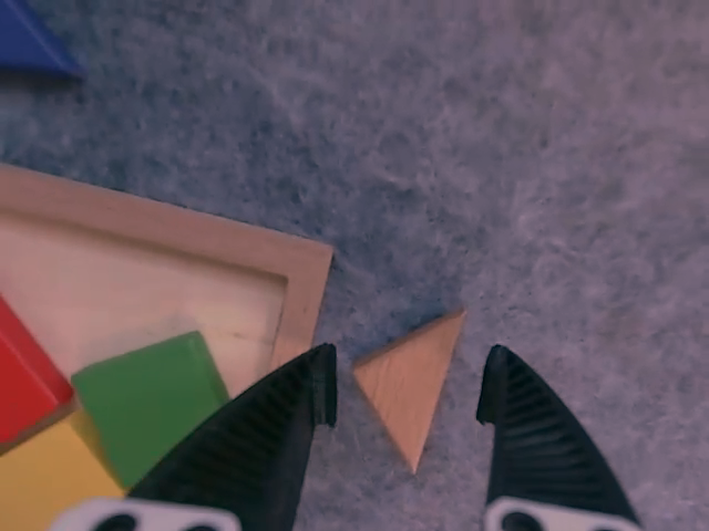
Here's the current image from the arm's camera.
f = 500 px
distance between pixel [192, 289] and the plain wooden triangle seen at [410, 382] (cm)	6.4
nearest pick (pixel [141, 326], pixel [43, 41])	pixel [43, 41]
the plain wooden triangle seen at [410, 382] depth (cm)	13.2
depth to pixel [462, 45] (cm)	12.4
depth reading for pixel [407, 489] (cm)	14.8
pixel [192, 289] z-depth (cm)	13.5
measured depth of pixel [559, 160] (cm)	12.9
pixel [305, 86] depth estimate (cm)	12.7
